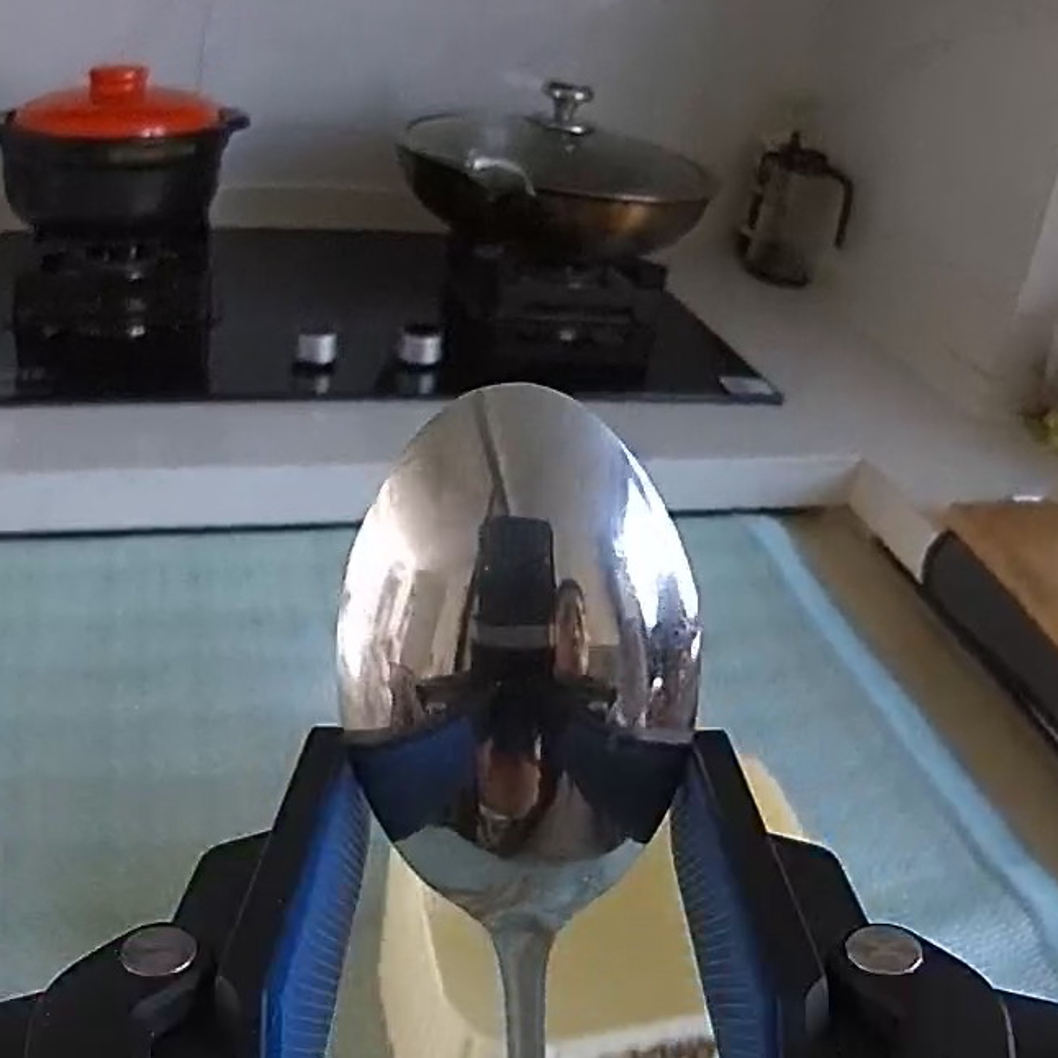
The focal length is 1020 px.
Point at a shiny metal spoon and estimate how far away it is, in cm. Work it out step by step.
Pixel: (516, 603)
Opposite edges: (369, 798), (673, 798)
Size in the image = 673 - 369 = 304 px
Actual size ~ 3.7 cm
Distance from the camera = focal length * actual size / size in the image = 1020 * 3.7 / 304 = 12.4 cm
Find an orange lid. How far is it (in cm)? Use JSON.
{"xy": [115, 108], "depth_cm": 78.3}
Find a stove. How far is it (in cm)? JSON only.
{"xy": [215, 315], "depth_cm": 88.8}
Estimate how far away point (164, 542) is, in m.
0.690
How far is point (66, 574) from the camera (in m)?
0.643
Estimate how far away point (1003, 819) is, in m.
0.578
